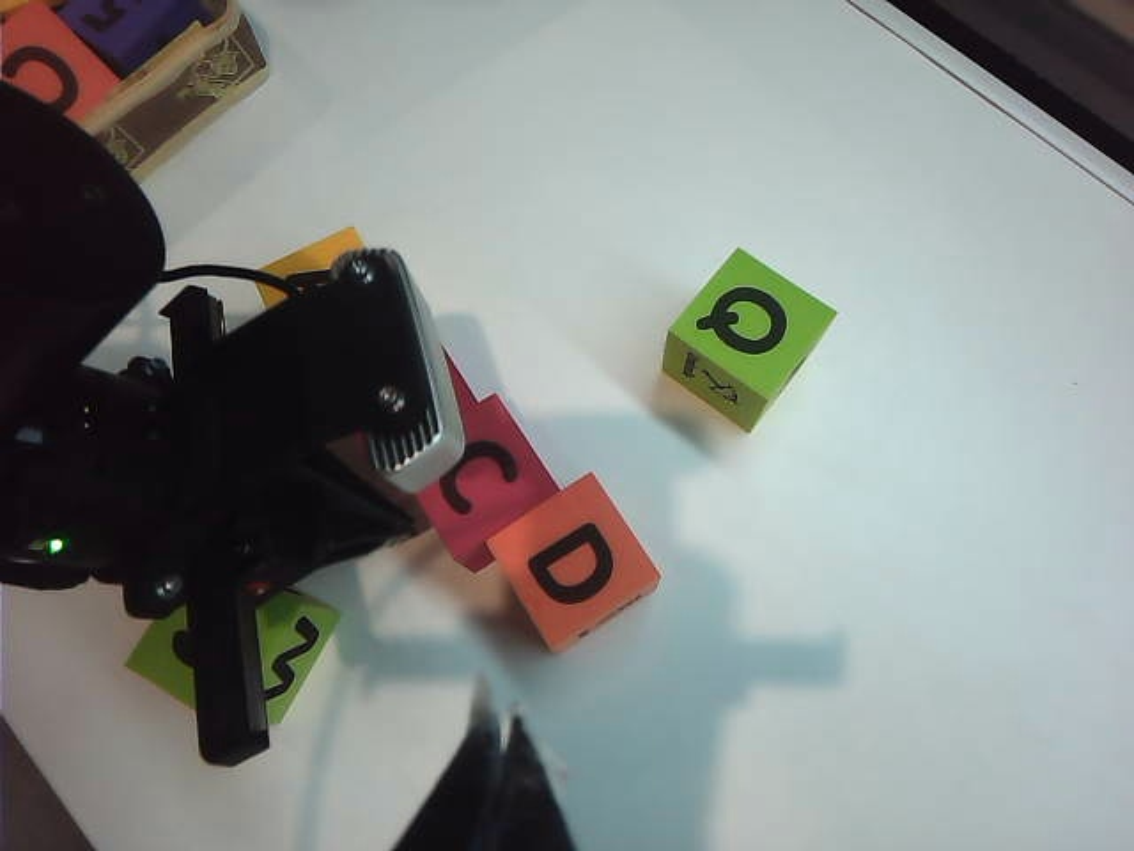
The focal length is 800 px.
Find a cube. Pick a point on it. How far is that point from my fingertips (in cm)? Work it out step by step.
Where the fingertips would meet: pixel (501, 736), depth ~ 9.6 cm
Cube: pixel (750, 328), depth ~ 34.0 cm
Ahead = object depth - fingertip depth = 34.0 - 9.6 = 24.4 cm
Right of the fingertips ~ 8.2 cm
Down from the fingertips ~ -7.7 cm
Distance = sqrt(ahead**2 + right**2 + down**2) = sqrt(24.4**2 + 8.2**2 + (-7.7)**2) = 26.9 cm
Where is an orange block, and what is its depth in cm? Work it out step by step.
Location: (576, 566)
Opposite edges: (536, 507), (609, 616)
Span in the image = sqrt((609 - 536)**2 + (616 - 507)**2) = 131 px
Actual span ~ 5.1 cm
Distance = focal length * actual span / span in the image = 800 * 5.1 / 131 = 31.1 cm
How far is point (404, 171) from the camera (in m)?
0.429
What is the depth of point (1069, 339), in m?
0.385
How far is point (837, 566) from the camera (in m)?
0.359
